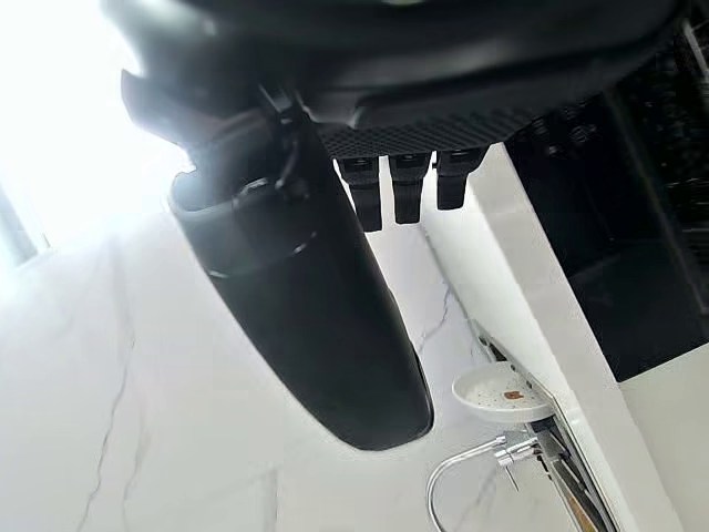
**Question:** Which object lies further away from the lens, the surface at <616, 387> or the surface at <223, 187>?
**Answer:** The surface at <616, 387>

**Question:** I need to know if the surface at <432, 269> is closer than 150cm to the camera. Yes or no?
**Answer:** Yes

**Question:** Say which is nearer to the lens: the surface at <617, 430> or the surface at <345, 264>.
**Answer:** The surface at <345, 264>

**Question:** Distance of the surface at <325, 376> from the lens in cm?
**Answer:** ~6.7cm

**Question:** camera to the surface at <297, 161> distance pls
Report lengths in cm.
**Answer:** ~5.3cm

